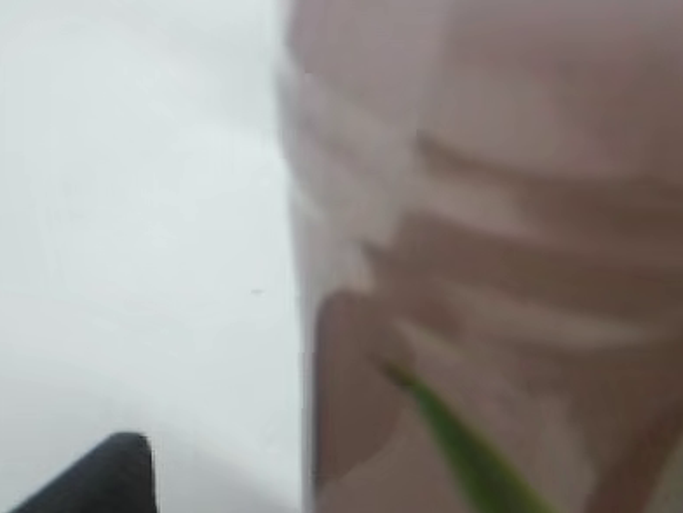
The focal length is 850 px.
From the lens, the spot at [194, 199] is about 11.2 inches away.
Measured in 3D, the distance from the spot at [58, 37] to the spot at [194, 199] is 4.7 inches.
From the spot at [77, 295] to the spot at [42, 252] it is 0.9 inches.
